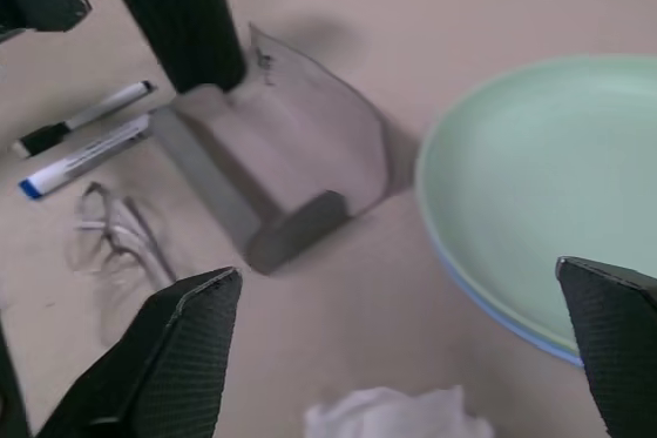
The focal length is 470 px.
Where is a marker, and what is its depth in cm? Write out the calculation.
Pixel: (49, 135)
Edge pixels: (16, 152), (152, 84)
Size in the image = √((152 - 16)² + (152 - 84)²) = 152 px
Actual size ≈ 11.9 cm
Distance = focal length · actual size / size in the image = 470 · 11.9 / 152 = 36.8 cm
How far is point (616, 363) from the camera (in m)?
0.079
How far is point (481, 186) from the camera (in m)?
0.242
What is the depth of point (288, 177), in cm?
29.1
